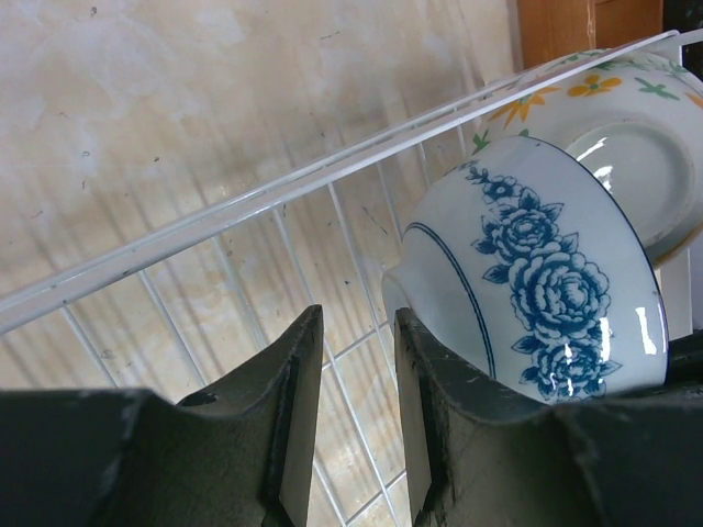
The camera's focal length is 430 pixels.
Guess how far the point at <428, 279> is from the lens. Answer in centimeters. Roughly 14.1 centimeters.
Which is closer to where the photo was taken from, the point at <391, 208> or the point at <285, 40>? The point at <285, 40>.
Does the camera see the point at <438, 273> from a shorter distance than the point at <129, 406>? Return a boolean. False
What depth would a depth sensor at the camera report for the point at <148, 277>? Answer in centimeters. Roughly 18.7 centimeters.
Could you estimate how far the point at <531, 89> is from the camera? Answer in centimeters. Roughly 18.3 centimeters.
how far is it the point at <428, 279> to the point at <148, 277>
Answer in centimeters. Roughly 12.4 centimeters.
